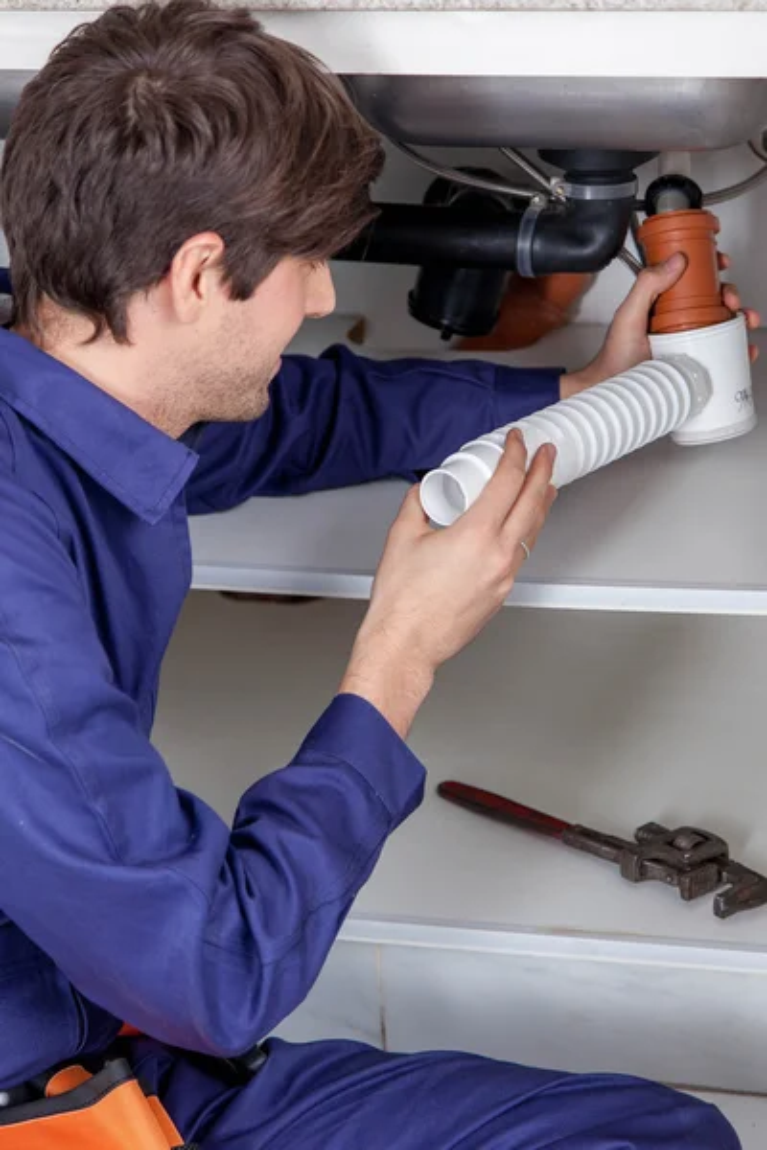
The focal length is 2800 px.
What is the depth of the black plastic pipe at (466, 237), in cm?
218.7
